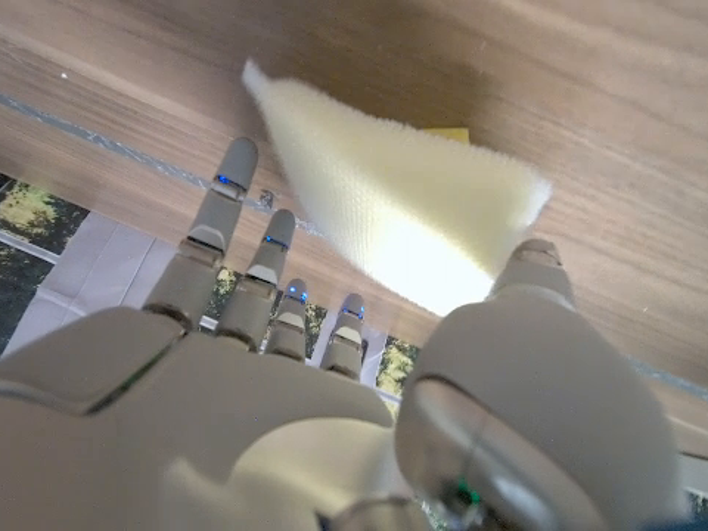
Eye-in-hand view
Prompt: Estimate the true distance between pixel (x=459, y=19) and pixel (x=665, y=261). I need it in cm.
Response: Around 14.2 centimetres.

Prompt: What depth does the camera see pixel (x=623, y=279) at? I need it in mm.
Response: Around 181 millimetres.

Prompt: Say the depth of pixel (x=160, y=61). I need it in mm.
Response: Around 148 millimetres.

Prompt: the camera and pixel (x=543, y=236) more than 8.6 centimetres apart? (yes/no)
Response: Yes.

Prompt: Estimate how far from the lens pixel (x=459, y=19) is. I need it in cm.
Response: Around 9.7 centimetres.

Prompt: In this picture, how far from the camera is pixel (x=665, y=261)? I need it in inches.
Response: Around 6.2 inches.

